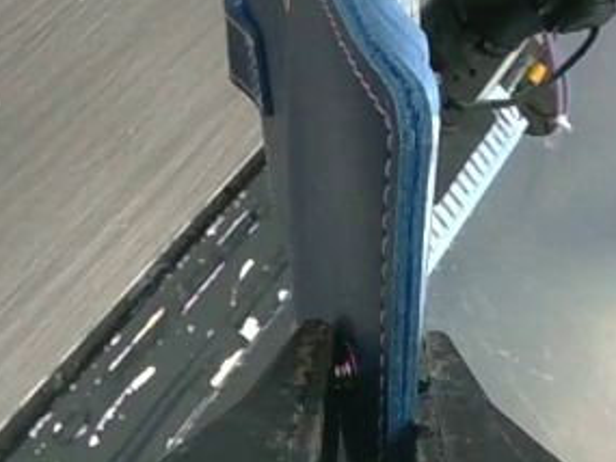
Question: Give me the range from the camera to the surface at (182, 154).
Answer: roughly 52.9 cm

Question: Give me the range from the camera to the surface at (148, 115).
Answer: roughly 52.2 cm

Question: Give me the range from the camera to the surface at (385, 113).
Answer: roughly 10.7 cm

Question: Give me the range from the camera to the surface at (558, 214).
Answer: roughly 68.5 cm

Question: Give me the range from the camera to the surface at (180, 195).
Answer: roughly 52.2 cm

